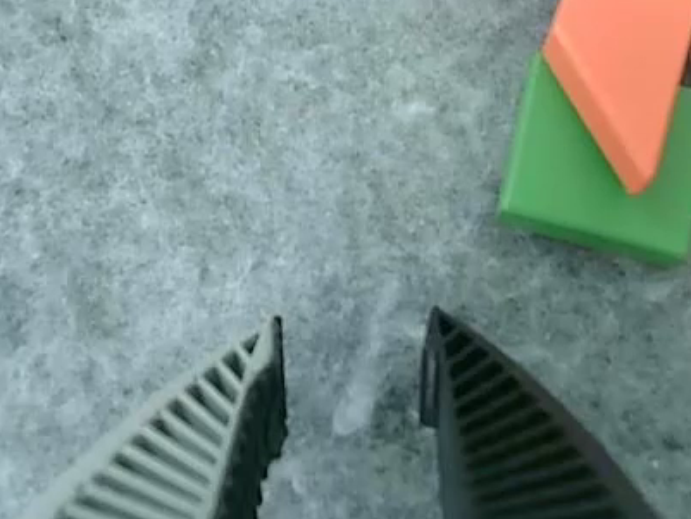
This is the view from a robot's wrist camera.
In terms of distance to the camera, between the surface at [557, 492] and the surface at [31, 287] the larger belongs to the surface at [31, 287].
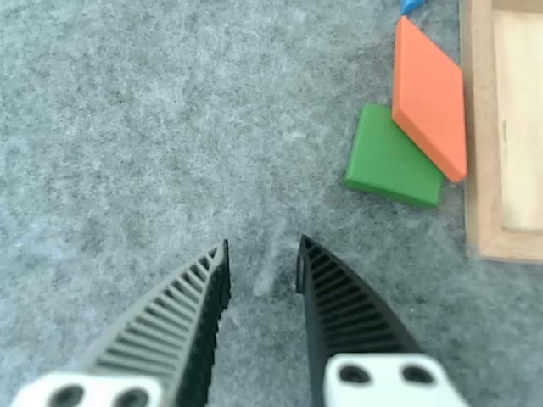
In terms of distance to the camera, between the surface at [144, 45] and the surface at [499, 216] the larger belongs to the surface at [144, 45].
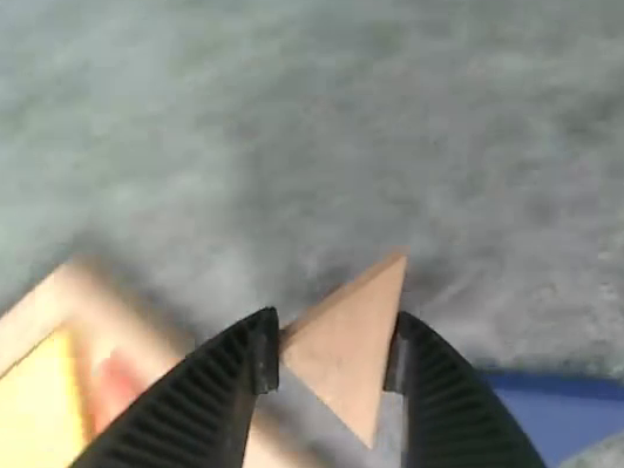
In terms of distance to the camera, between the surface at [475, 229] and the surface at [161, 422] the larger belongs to the surface at [475, 229].
